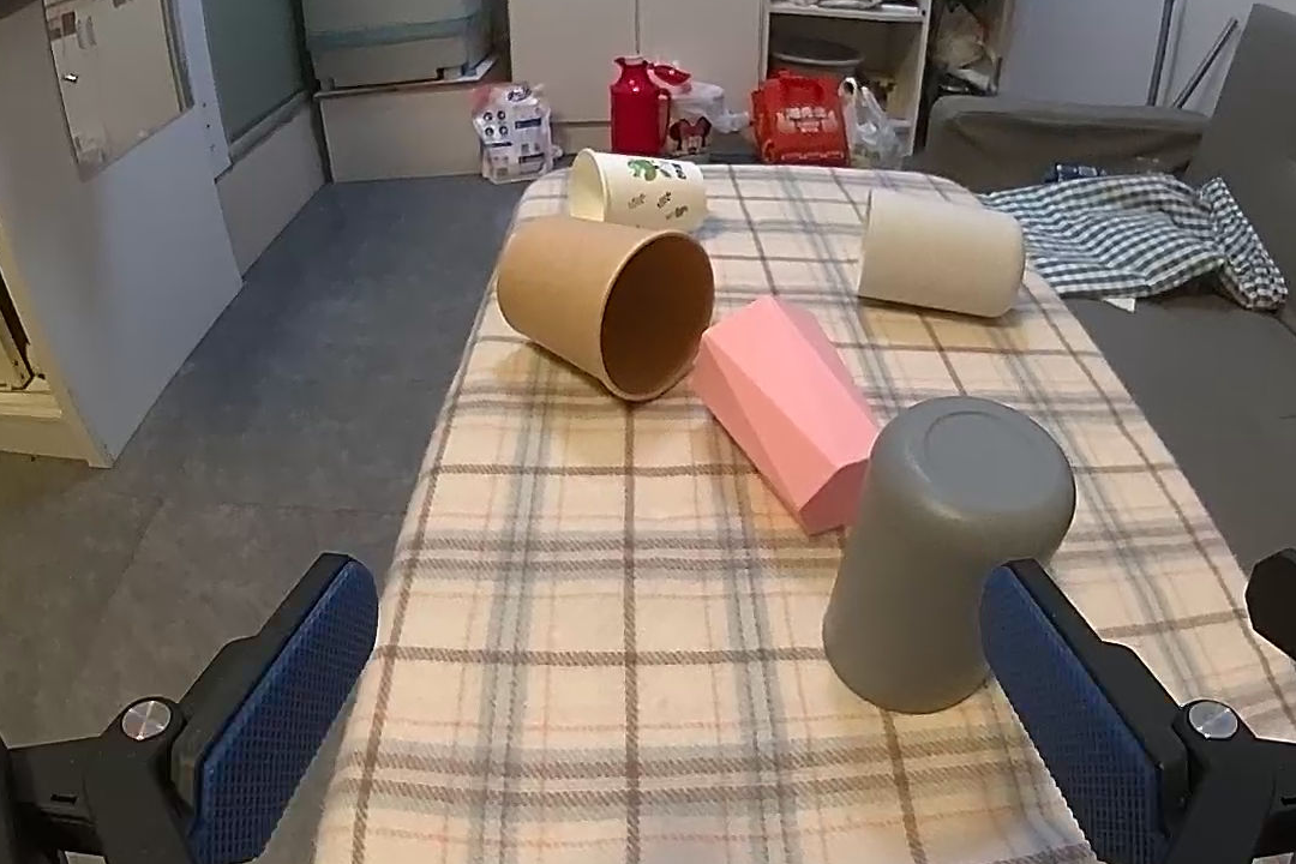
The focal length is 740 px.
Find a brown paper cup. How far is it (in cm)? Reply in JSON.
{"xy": [586, 293], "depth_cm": 34.4}
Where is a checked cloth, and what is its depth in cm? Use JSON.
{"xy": [613, 791], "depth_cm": 21.6}
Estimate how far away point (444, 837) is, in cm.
19.7
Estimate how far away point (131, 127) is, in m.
1.03
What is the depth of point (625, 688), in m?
0.25
